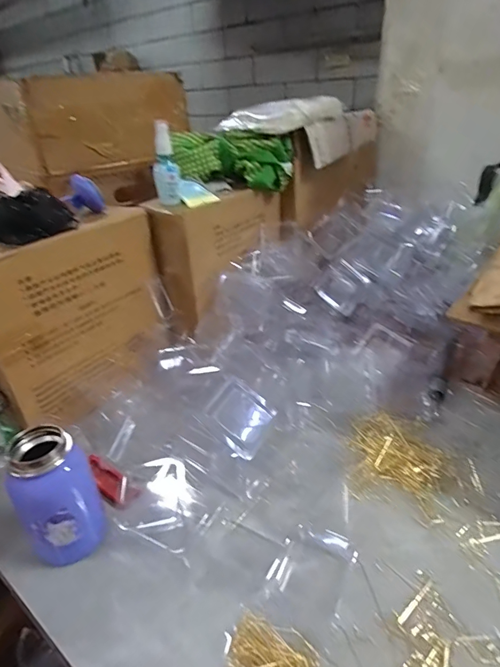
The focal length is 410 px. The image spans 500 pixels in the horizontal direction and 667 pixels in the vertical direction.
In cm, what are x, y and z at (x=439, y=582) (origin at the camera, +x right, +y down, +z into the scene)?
(18.5, 24.2, 39.7)

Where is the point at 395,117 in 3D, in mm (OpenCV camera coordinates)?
(338, -501, 947)

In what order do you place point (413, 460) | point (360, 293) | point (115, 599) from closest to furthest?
point (115, 599) → point (413, 460) → point (360, 293)

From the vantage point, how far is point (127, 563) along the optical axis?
0.429 metres

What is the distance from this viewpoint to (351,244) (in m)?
0.731

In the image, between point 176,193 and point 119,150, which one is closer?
point 176,193

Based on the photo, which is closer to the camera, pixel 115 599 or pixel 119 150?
pixel 115 599

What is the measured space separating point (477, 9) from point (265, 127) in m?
0.469

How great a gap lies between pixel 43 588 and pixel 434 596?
15.26 inches

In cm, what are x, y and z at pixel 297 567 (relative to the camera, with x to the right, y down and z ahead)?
(4.8, 23.6, 41.1)

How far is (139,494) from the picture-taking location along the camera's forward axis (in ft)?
1.575

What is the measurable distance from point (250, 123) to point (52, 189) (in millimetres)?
388

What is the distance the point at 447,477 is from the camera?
490 millimetres

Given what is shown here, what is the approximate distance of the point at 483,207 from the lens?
815mm

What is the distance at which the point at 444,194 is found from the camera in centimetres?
85.5

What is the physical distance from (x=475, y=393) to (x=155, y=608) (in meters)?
0.532

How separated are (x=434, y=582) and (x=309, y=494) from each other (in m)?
0.151

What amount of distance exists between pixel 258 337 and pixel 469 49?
719 millimetres

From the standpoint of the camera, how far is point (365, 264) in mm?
743

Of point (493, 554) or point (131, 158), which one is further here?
point (131, 158)

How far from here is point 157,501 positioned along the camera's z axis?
472 millimetres

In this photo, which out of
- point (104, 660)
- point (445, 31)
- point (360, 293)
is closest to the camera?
point (104, 660)

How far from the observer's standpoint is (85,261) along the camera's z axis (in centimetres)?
58.0
